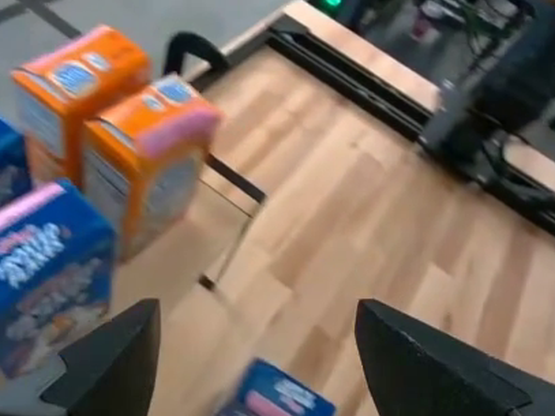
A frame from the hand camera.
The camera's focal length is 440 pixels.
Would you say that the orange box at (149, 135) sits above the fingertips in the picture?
Yes.
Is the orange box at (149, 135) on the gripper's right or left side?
Left.
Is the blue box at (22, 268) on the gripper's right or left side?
Left.
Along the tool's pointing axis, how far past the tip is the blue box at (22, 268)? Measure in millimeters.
72 millimetres.
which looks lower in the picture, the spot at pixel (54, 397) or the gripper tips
The spot at pixel (54, 397).
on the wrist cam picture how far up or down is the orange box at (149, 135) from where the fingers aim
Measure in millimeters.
29 millimetres up.
